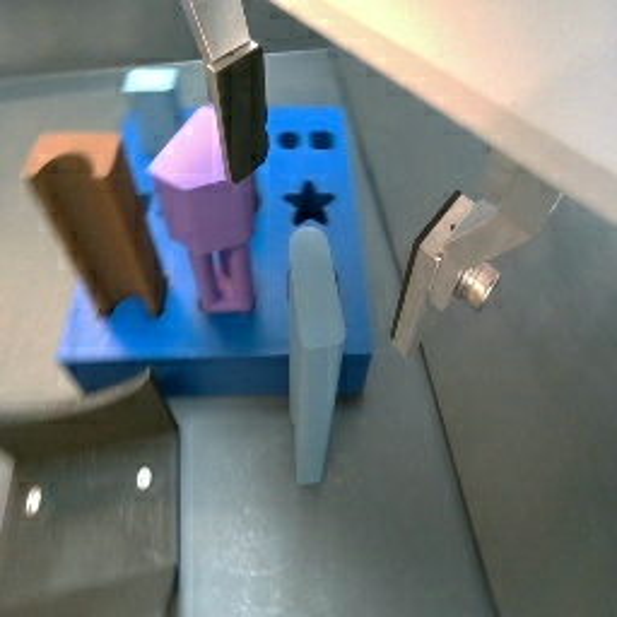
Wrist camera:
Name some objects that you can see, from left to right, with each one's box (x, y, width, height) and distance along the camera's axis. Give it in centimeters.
1. brown block: [24, 133, 142, 183]; 22.3 cm
2. blue board with holes: [58, 108, 313, 287]; 35.5 cm
3. light blue block: [123, 67, 58, 90]; 32.6 cm
4. purple block: [149, 106, 106, 207]; 21.4 cm
5. light blue block: [289, 227, 56, 257]; 16.4 cm

